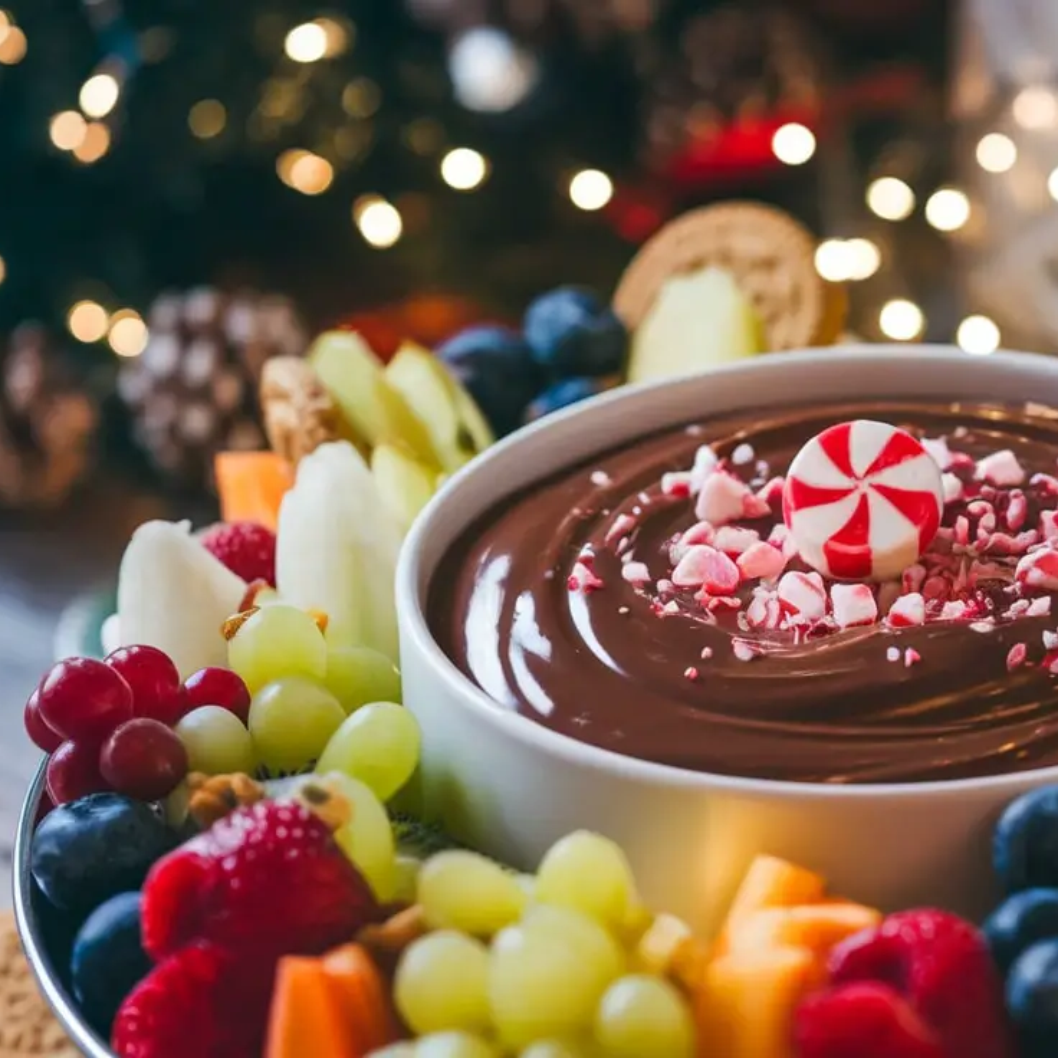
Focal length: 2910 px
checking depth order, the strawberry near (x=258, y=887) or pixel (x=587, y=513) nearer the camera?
the strawberry near (x=258, y=887)
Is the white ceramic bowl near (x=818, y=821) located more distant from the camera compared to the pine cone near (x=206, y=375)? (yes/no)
no
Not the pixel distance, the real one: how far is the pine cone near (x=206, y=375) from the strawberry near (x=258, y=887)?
around 361 millimeters
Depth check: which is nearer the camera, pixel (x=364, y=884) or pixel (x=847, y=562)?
pixel (x=364, y=884)
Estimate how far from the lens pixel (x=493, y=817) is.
around 504 millimeters
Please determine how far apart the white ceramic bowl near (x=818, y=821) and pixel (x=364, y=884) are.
around 74 millimeters
